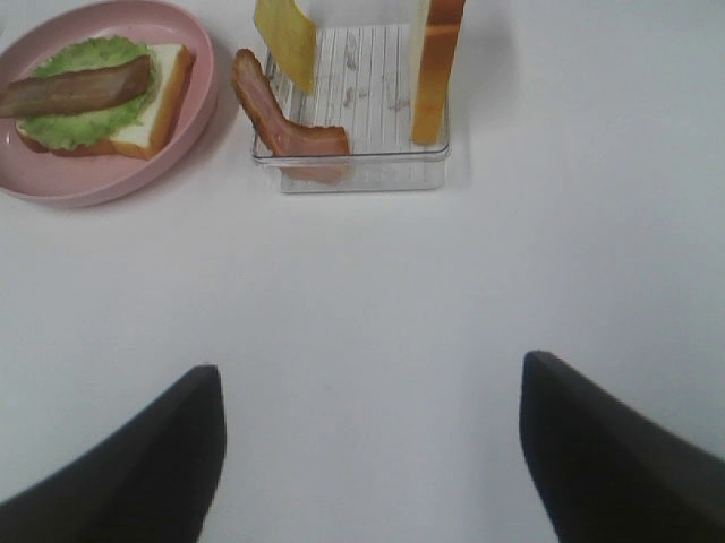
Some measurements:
[INFO] the surface at [272, 178] range from camera: 399 mm
[INFO] the surface at [596, 218] distance to camera: 378 mm
[INFO] distance from the surface at [596, 218] to the surface at [384, 20]: 248 mm
[INFO] distance from the surface at [50, 59] to the surface at [272, 178]: 238 mm
[INFO] greater camera distance (the surface at [587, 233], the surface at [50, 59]): The surface at [50, 59]
